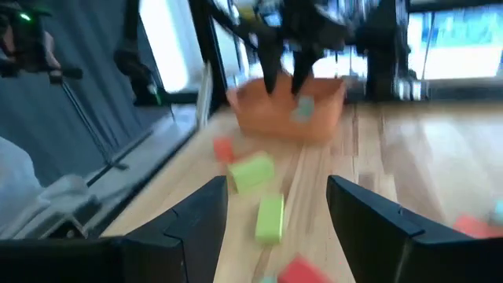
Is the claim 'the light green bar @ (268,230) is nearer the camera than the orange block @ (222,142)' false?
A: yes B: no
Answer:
B
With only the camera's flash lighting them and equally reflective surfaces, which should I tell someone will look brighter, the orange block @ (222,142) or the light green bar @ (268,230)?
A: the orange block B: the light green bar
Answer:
B
